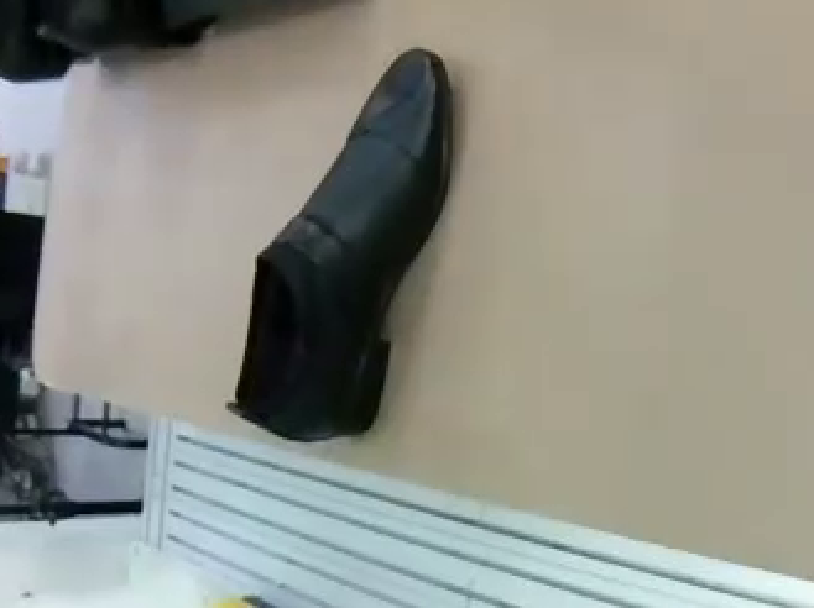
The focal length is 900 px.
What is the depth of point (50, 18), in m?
0.679
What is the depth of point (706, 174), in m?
0.476
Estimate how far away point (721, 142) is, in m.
0.470
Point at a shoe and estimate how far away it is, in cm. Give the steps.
Position in the image: (315, 367)
Edge pixels: (285, 435), (407, 53)
Size in pixels = √((407 − 285)² + (435 − 53)²) = 401 px
Real size ≈ 26.8 cm
Depth = focal length × real size / size in pixels = 900 × 26.8 / 401 = 60.1 cm
